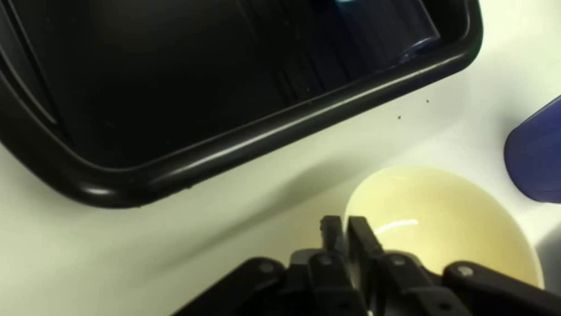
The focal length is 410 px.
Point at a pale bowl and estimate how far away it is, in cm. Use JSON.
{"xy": [440, 218], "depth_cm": 18.8}
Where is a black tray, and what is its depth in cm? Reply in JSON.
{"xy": [241, 149], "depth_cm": 16.7}
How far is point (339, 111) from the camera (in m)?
0.186
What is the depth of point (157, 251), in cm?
17.6
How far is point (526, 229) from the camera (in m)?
0.240
